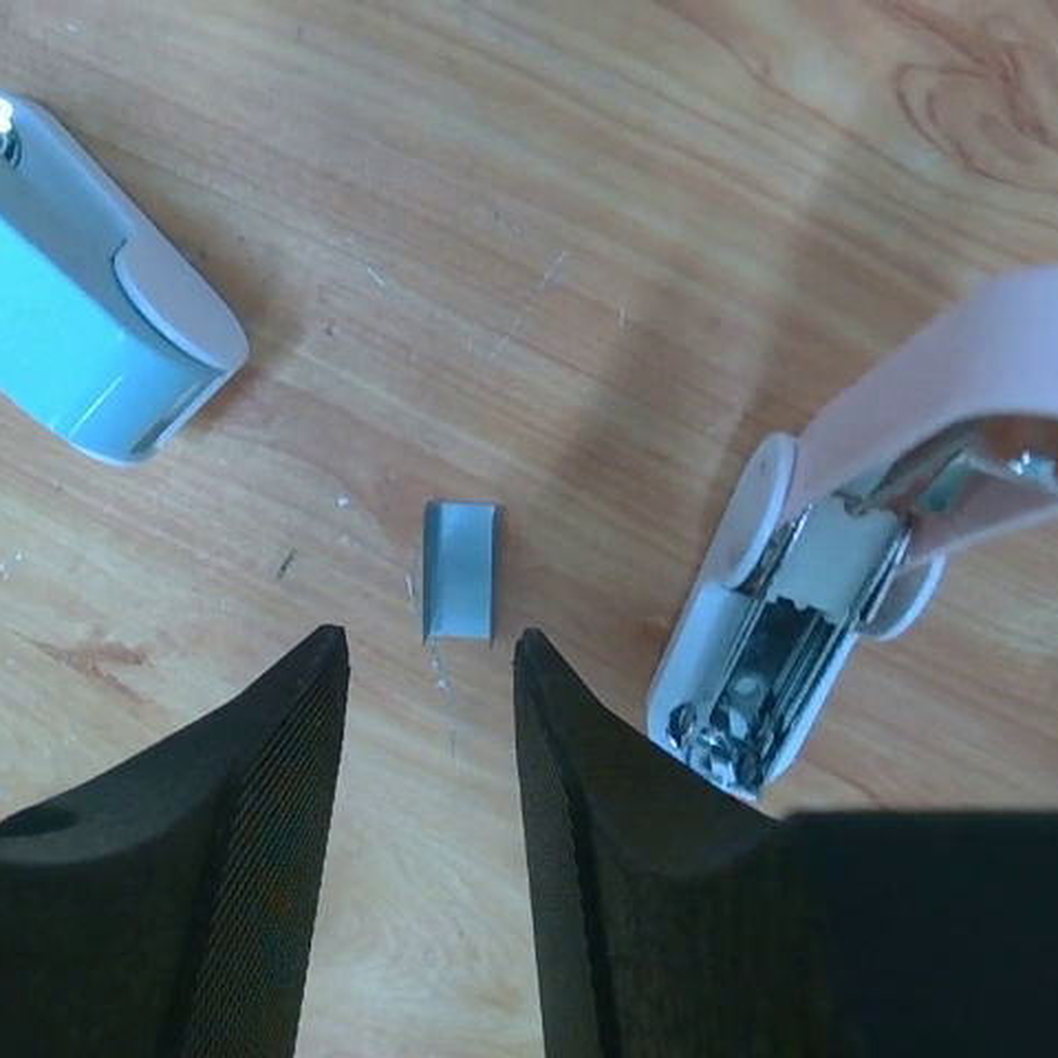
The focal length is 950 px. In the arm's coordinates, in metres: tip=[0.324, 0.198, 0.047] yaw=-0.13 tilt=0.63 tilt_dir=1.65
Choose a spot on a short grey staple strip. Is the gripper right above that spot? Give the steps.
Short grey staple strip: at (461, 571)
Spot straight below the gripper: (454, 594)
Offset right in the image ≈ 0.001 m
Offset up in the image ≈ 0.005 m
Image right, in the arm's axes = (cos(yaw), sin(yaw)) = (cos(-0.13), sin(-0.13)) = (0.992, -0.130)
Image up, in the arm's axes = (-sin(yaw), cos(yaw)) = (0.130, 0.992)
Move = offset right × image right + offset up × image up = 0.001 × (0.992, -0.130) + 0.005 × (0.130, 0.992) = (0.002, 0.005) m
Target = tip + move = (0.324, 0.198) + (0.002, 0.005) = (0.326, 0.203) m
Length of the move = √(0.002² + 0.005²) = 0.005 m
Lined up (within 0.02 m)? 0.005 < 0.02, so yes
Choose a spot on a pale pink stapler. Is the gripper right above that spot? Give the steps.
Pale pink stapler: at (911, 519)
Spot straight below the gripper: (454, 594)
Offset right in the image ≈ 0.072 m
Offset up in the image ≈ 0.022 m
Image right, in the arm's axes = (cos(yaw), sin(yaw)) = (cos(-0.13), sin(-0.13)) = (0.992, -0.130)
Image up, in the arm's axes = (-sin(yaw), cos(yaw)) = (0.130, 0.992)
Move = offset right × image right + offset up × image up = 0.072 × (0.992, -0.130) + 0.022 × (0.130, 0.992) = (0.074, 0.012) m
Target = tip + move = (0.324, 0.198) + (0.074, 0.012) = (0.398, 0.210) m
Length of the move = √(0.074² + 0.012²) = 0.075 m
Lined up (within 0.02 m)? 0.075 ≥ 0.02, so no
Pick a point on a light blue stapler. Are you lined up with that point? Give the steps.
Light blue stapler: at (3, 265)
Spot straight below the gripper: (454, 594)
Offset right in the image ≈ -0.058 m
Offset up in the image ≈ 0.058 m
Image right, in the arm's axes = (cos(yaw), sin(yaw)) = (cos(-0.13), sin(-0.13)) = (0.992, -0.130)
Image up, in the arm's axes = (-sin(yaw), cos(yaw)) = (0.130, 0.992)
Move = offset right × image right + offset up × image up = -0.058 × (0.992, -0.130) + 0.058 × (0.130, 0.992) = (-0.050, 0.065) m
Target = tip + move = (0.324, 0.198) + (-0.050, 0.065) = (0.274, 0.263) m
Length of the move = √((-0.050)² + 0.065²) = 0.082 m
Lined up (within 0.02 m)? 0.082 ≥ 0.02, so no
